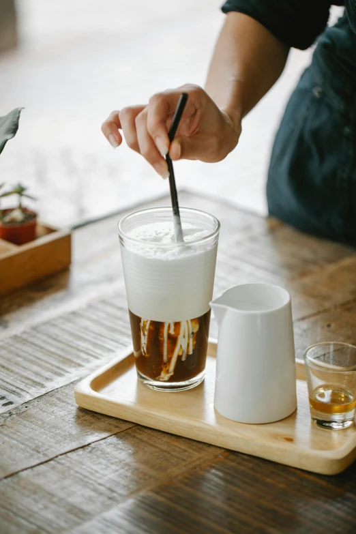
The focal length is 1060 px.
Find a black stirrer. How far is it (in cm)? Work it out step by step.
Pixel: (171, 170)
Edges: (175, 240), (182, 93)
Size in pixels = √((182 - 175)² + (240 - 93)²) = 147 px
Real size ≈ 11.6 cm
Depth = focal length · real size / size in pixels = 1060 · 11.6 / 147 = 83.6 cm
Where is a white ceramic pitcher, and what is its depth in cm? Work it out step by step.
Pixel: (254, 354)
Edges: (253, 284), (256, 421)
Size in pixels = √((256 - 253)² + (421 - 284)²) = 137 px
Real size ≈ 10.6 cm
Depth = focal length · real size / size in pixels = 1060 · 10.6 / 137 = 82.0 cm
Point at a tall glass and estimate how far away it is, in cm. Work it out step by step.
Pixel: (169, 293)
Edges: (166, 207), (172, 390)
Size in pixels = √((172 - 166)² + (390 - 207)²) = 183 px
Real size ≈ 14.6 cm
Depth = focal length · real size / size in pixels = 1060 · 14.6 / 183 = 84.6 cm
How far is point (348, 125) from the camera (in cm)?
125.2
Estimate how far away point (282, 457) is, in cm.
79.9
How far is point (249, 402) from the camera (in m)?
0.820
